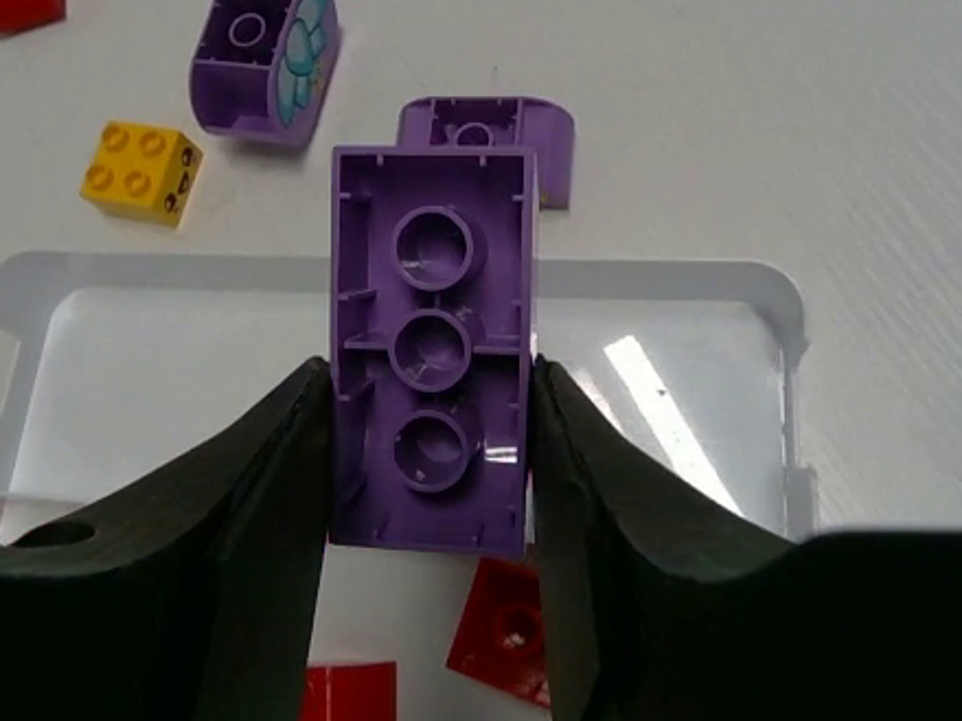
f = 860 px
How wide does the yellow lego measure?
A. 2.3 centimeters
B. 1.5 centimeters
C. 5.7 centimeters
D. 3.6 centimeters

D

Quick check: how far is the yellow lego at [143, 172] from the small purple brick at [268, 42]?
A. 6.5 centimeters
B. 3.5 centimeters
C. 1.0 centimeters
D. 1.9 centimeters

A

